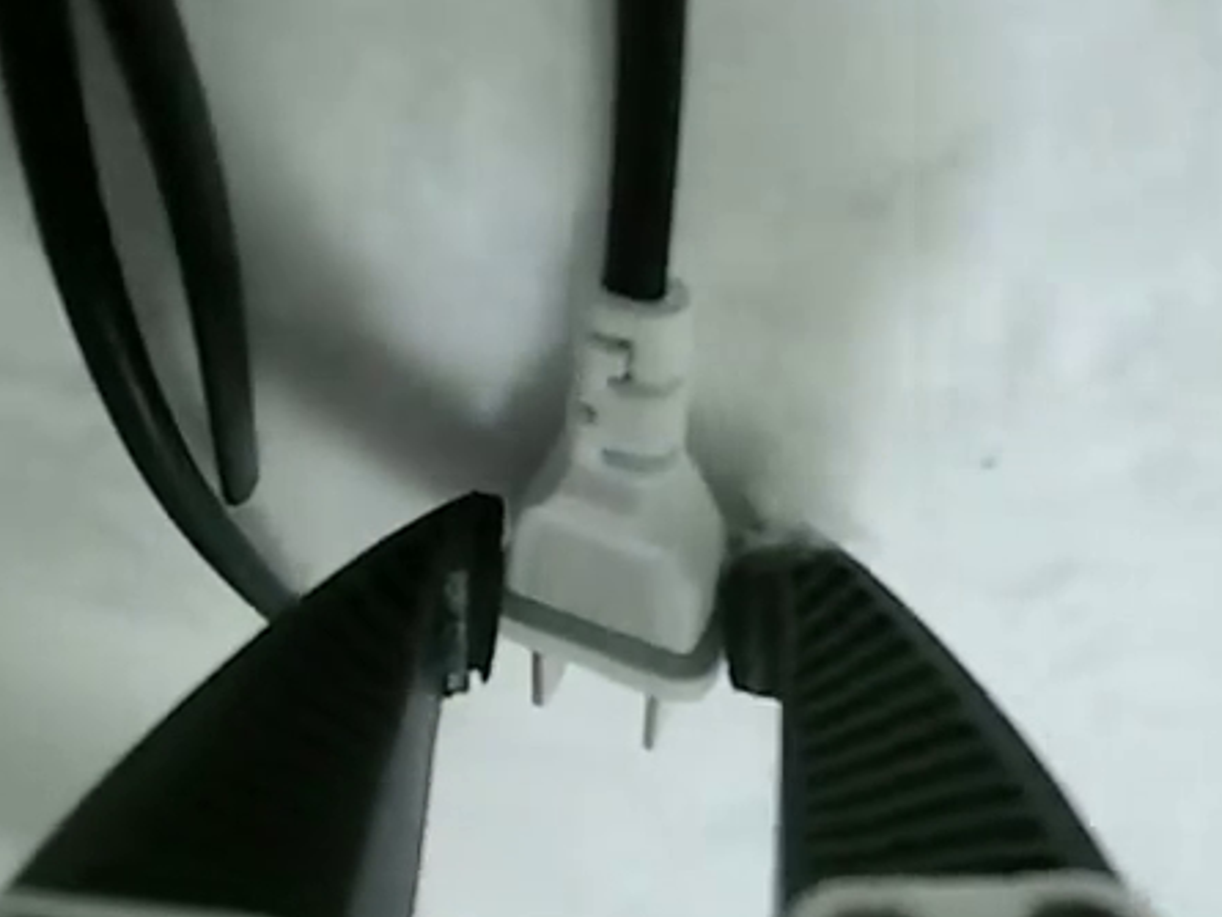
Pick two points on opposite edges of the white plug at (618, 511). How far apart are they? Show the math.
True size ≈ 1.8 cm
Opposite edges: (522, 507), (719, 517)
Apparent size = √((719 - 522)² + (517 - 507)²) = 197 px
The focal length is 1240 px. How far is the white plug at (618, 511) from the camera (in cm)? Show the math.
Distance from the camera = focal length · true size / apparent size = 1240 · 1.8 / 197 = 11.3 cm
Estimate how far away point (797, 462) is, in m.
0.11
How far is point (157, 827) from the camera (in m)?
0.09
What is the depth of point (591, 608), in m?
0.12
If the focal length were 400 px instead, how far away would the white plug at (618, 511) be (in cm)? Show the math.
Distance from the camera = focal length · true size / apparent size = 400 · 1.8 / 197 = 3.7 cm
